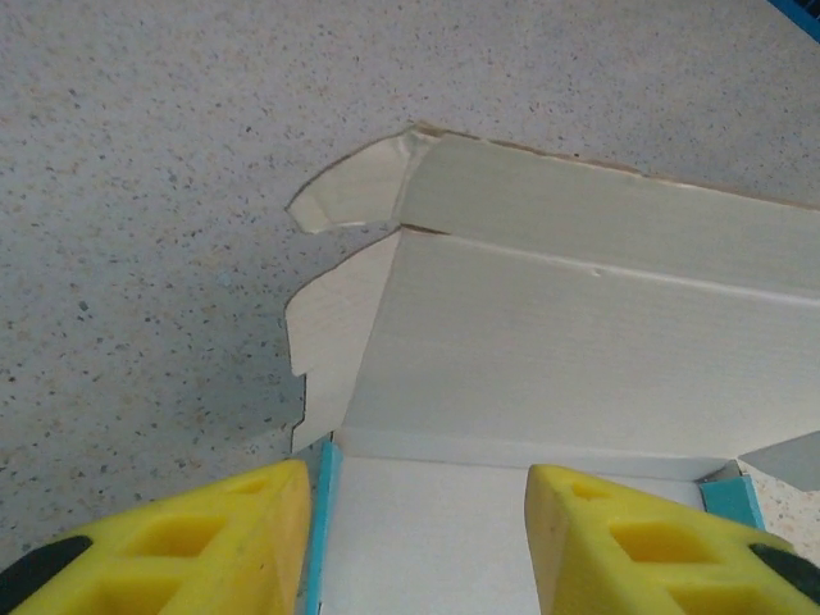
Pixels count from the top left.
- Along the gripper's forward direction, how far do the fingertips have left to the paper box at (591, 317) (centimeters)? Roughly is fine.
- 4cm more.
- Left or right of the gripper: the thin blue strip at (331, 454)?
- Left, that's it.
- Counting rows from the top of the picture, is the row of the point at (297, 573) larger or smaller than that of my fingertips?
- The row number is larger for the point at (297, 573).
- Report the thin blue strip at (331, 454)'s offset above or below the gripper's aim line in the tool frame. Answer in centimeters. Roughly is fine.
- Move the gripper 8cm down.
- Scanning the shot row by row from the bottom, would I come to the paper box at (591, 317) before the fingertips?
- No.
